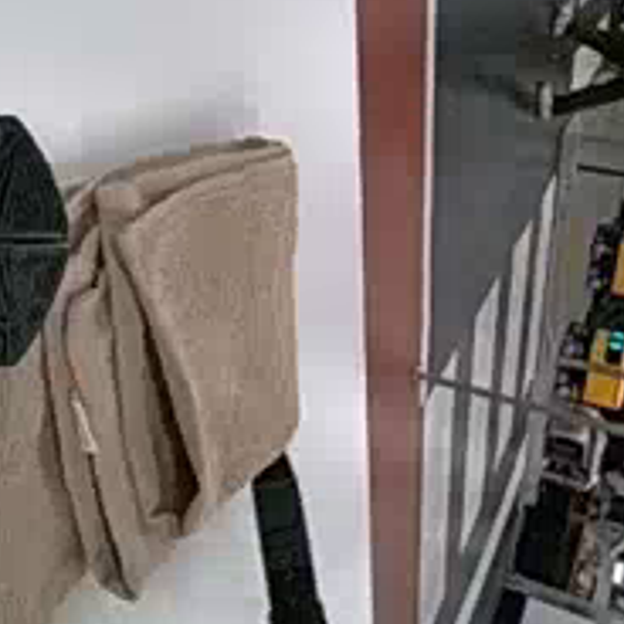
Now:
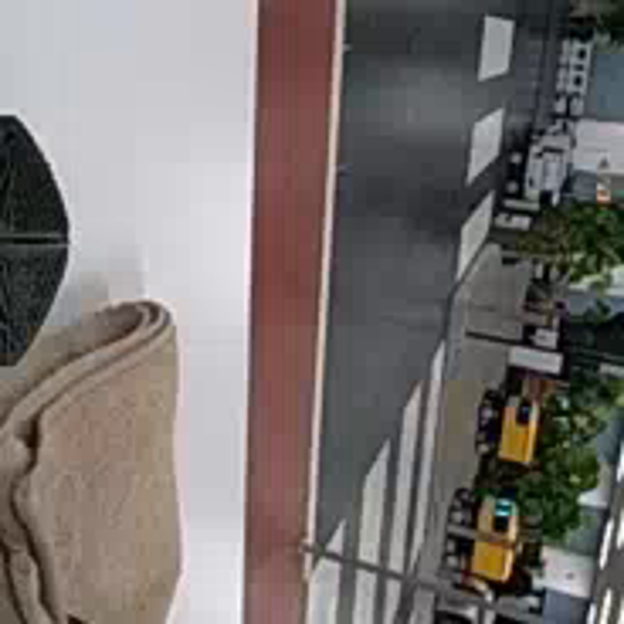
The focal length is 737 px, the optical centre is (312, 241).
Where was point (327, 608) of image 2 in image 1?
[442, 432]
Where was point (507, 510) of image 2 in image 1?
[620, 342]
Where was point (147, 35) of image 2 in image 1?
out of view
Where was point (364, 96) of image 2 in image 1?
out of view
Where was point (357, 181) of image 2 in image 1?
[459, 9]
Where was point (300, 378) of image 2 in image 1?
[408, 216]
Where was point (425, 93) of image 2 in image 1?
out of view
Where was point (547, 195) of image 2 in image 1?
out of view
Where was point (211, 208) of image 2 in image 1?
out of view
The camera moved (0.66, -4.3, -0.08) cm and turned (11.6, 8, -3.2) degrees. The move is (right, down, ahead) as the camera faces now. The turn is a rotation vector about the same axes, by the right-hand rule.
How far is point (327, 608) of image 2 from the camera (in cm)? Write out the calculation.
Same point in image 1: (442, 432)
Lens distortion: small
With the camera's turn undone = (442, 432) rotated by (-11.6, -8, 3.2) degrees = (328, 603)
Parallax in y = 603 - 608 = -5 px, too small to triangulate
Estimated depth: about 423.5 cm
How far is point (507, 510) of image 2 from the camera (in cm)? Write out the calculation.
Same point in image 1: (620, 342)
Lens distortion: small
With the camera's turn undone = (620, 342) rotated by (-11.6, -8, 3.2) degrees = (507, 507)
Parallax in y = 507 - 510 = -3 px, too small to triangulate
Estimated depth: about 811.3 cm
